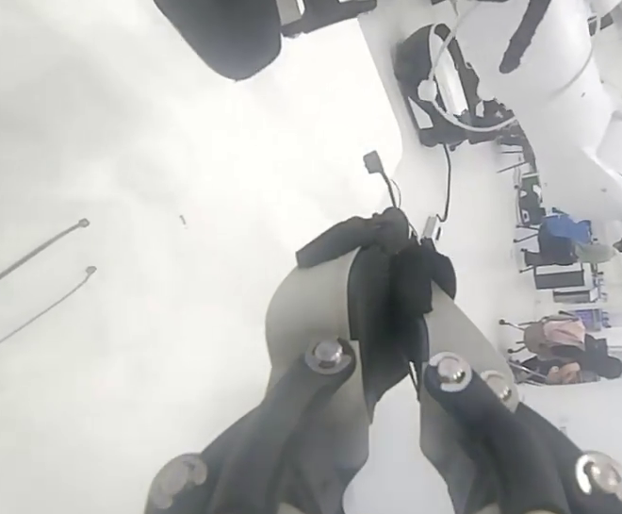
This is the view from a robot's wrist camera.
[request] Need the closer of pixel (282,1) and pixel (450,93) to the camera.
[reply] Pixel (282,1).
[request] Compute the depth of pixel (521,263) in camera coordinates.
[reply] 433.9 centimeters.
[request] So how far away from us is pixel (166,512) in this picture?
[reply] 7.4 centimeters.
